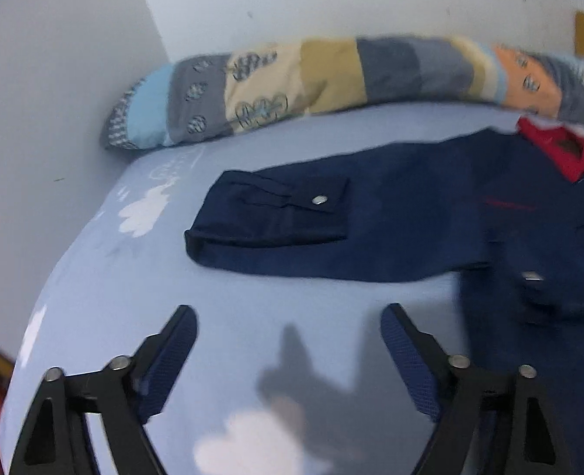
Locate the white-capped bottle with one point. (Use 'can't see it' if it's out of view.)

can't see it

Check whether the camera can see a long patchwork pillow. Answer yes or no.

yes

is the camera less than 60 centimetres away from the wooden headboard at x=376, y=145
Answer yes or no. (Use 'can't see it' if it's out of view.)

can't see it

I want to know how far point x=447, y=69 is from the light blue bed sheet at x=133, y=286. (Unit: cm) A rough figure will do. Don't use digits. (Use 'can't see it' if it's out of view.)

fifty-six centimetres

